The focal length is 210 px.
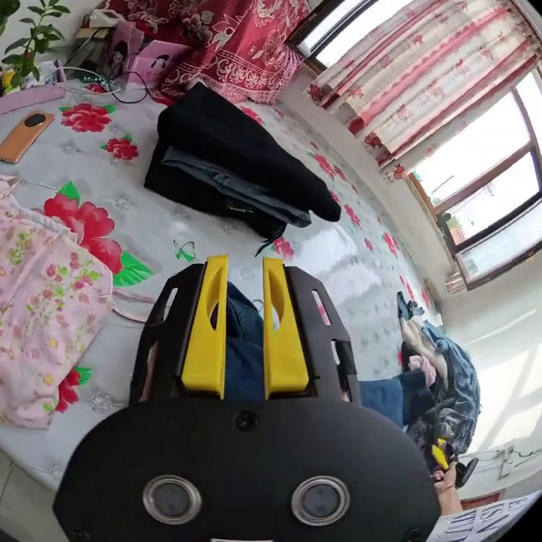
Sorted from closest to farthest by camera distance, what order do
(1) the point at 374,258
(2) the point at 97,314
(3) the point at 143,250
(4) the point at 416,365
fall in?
(2) the point at 97,314
(3) the point at 143,250
(4) the point at 416,365
(1) the point at 374,258

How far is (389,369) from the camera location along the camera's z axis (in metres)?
0.912

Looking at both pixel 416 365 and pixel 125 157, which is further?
pixel 416 365

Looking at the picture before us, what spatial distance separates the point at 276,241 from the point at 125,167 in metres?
0.528

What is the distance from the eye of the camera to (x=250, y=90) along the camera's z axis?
108.4 centimetres

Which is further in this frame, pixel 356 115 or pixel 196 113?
pixel 356 115

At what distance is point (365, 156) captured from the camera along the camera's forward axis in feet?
5.882

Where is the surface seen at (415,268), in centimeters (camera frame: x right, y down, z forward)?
(181.4, -1.4, 230.3)

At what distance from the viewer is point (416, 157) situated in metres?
1.548

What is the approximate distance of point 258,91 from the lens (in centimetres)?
116.5

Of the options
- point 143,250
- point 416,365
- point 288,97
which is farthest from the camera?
point 288,97

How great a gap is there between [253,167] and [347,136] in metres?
1.764

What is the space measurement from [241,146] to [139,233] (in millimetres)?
342

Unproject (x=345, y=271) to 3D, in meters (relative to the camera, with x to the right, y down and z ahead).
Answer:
(0.357, 0.005, 0.973)

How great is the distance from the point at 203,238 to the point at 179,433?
0.520 m

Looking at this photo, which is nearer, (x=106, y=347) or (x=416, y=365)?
(x=106, y=347)

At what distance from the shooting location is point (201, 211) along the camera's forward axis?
55.2cm

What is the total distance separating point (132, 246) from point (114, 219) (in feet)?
0.263

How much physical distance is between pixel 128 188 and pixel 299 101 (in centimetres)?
194.1

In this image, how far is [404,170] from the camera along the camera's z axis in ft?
5.487

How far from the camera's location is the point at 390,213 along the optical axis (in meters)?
2.121

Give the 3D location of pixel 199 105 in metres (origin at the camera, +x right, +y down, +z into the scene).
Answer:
(-0.201, -0.482, 0.472)

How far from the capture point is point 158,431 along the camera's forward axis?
42 millimetres
